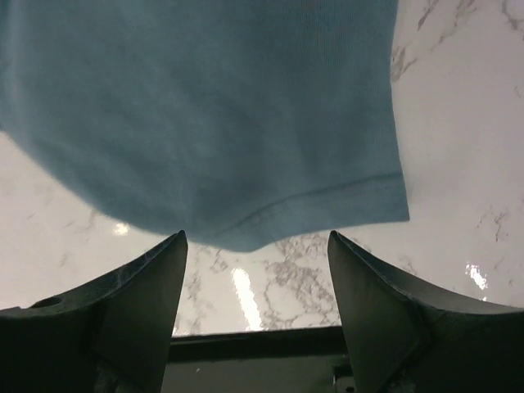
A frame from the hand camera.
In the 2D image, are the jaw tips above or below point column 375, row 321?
above
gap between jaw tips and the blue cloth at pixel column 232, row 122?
6.2 centimetres
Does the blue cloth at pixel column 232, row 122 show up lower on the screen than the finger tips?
no
